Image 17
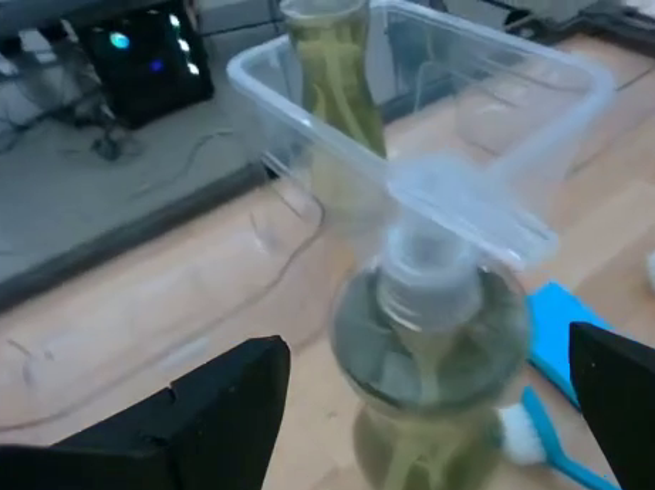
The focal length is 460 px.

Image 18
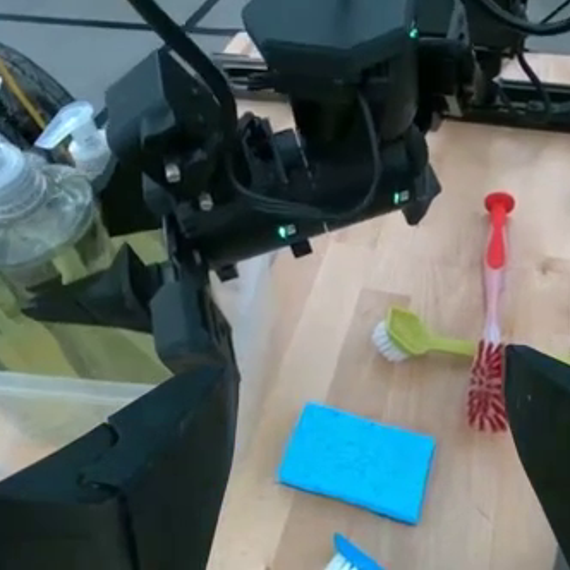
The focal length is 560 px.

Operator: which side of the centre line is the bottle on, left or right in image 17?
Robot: right
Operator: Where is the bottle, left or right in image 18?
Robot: left
